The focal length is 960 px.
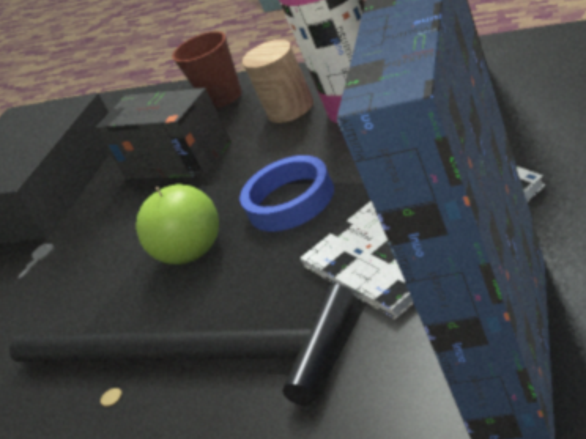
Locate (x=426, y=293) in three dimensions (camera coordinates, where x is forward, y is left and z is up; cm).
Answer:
(57.6, -8.0, -4.5)

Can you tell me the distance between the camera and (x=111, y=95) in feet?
4.626

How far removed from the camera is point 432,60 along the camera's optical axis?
1.698 feet

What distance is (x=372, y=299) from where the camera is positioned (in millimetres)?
836

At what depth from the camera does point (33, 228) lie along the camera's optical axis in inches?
45.05

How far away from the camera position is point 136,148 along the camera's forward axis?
1144 millimetres

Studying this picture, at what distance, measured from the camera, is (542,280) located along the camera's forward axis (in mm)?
763

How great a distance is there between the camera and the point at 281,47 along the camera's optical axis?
3.725ft

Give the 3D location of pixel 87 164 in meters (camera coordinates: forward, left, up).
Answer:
(1.221, 0.250, 0.069)

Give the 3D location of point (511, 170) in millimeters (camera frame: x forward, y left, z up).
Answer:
(714, -164, 37)

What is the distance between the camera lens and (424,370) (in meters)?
0.758

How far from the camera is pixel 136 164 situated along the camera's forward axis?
1163 millimetres
